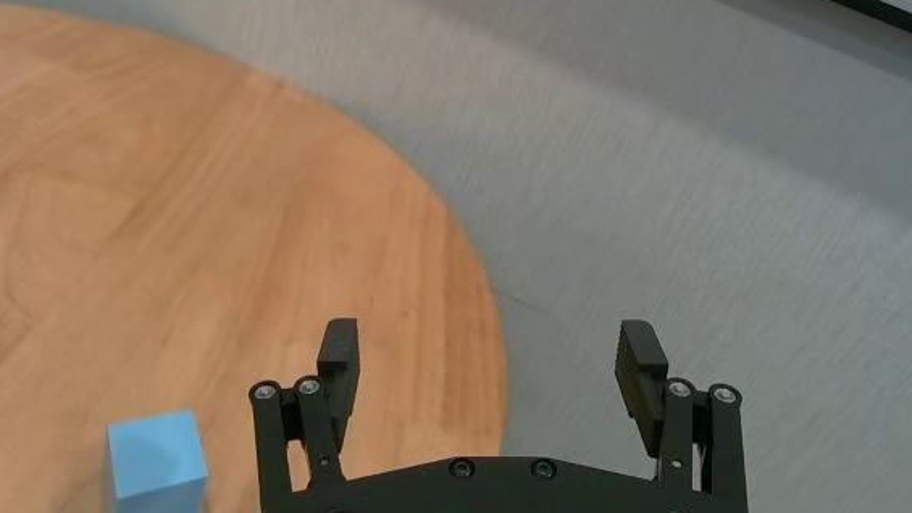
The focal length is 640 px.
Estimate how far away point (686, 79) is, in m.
0.50
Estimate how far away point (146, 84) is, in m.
0.51
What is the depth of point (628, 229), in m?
0.57
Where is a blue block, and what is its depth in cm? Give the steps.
Location: (155, 473)
Edges: (106, 481), (207, 476)
Size in the image = sqrt((207 - 106)**2 + (481 - 476)**2) = 101 px
Physical size ~ 3.3 cm
Depth = focal length * physical size / size in the image = 640 * 3.3 / 101 = 20.9 cm
